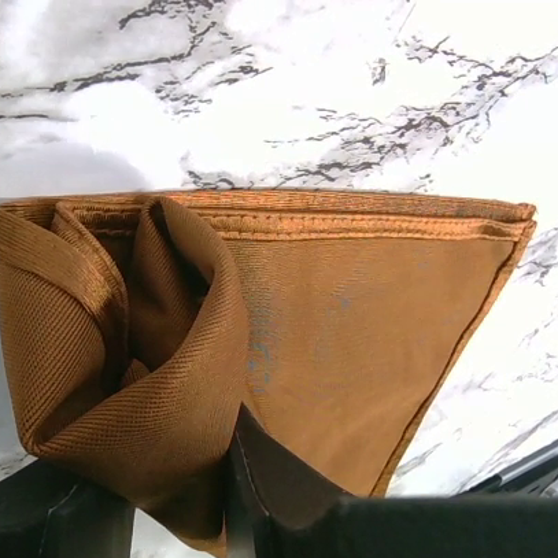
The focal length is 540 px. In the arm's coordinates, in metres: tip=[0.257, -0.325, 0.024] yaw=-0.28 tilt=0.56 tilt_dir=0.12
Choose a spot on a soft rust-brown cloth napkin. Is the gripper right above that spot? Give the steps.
Soft rust-brown cloth napkin: at (322, 309)
Where the gripper would land: (164, 384)
Gap right in the picture ~ 0.056 m
Gap up in the picture ~ 0.008 m
Picture right, in the arm's axes = (cos(yaw), sin(yaw)) = (cos(-0.28), sin(-0.28)) = (0.961, -0.276)
Picture up, in the arm's axes = (-sin(yaw), cos(yaw)) = (0.276, 0.961)
Move = gap right * picture right + gap up * picture up = 0.056 * (0.961, -0.276) + 0.008 * (0.276, 0.961) = (0.056, -0.008) m
Target = tip + move = (0.257, -0.325) + (0.056, -0.008) = (0.313, -0.333) m
Length of the move = sqrt(0.056**2 + (-0.008)**2) = 0.057 m
Lined up (within 0.02 m)? 0.057 >= 0.02, so no
